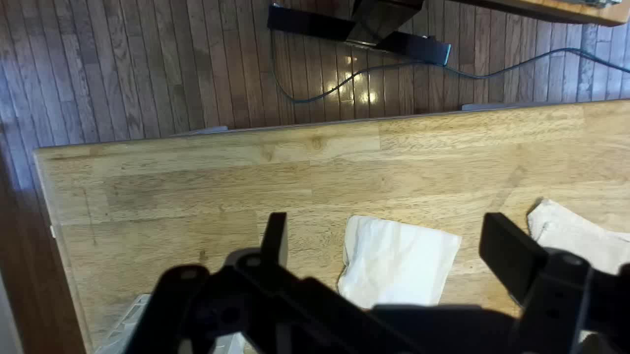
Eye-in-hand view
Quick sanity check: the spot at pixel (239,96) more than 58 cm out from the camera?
yes

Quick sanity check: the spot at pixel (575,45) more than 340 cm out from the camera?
no

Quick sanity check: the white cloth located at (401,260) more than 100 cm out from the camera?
no

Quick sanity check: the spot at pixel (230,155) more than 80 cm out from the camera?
no

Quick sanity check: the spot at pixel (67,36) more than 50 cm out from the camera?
yes

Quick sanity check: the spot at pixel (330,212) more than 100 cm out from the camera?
no

